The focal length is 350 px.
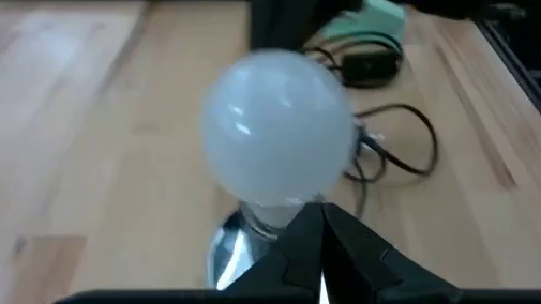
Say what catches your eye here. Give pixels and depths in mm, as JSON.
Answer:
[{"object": "bulb", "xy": [277, 127], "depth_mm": 119}]

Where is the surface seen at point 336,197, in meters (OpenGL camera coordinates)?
(0.051, -0.035, -0.261)

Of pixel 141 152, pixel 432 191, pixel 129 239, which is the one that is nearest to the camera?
pixel 129 239

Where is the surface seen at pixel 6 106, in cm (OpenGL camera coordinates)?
(-24.6, 4.3, -33.7)

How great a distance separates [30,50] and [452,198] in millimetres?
454

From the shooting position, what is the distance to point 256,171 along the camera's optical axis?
12.4cm

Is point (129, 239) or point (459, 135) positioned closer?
point (129, 239)

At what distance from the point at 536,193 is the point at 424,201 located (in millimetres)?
92

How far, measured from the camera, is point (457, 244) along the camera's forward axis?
23.3 centimetres

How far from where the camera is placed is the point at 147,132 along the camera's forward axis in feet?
1.020

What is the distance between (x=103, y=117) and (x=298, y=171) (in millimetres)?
261

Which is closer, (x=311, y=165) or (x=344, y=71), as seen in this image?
(x=311, y=165)

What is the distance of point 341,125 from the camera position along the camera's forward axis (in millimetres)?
127

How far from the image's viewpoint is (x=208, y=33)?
41.9 centimetres

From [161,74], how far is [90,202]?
0.158 metres

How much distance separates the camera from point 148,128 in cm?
31.3

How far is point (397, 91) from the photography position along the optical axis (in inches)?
13.53

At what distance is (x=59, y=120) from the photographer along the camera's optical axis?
32.2 cm
